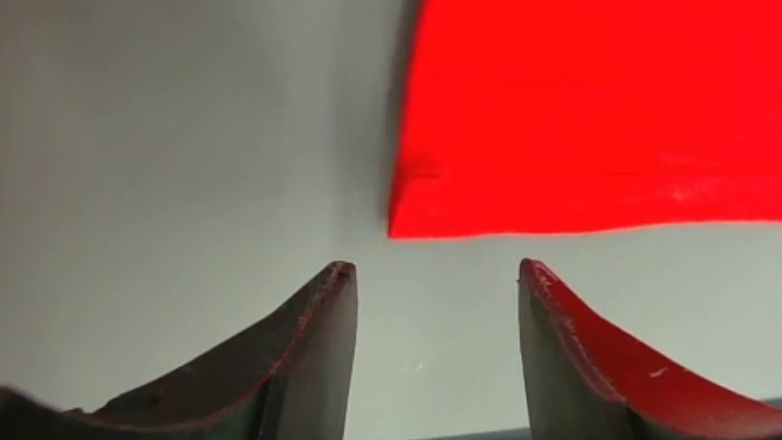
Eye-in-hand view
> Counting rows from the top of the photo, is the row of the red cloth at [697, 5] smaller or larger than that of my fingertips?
smaller
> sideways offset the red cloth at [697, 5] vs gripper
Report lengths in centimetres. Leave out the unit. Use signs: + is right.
6.8
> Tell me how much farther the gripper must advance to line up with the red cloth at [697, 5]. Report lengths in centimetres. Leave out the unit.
6.7
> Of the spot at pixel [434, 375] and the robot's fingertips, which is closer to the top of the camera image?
the robot's fingertips
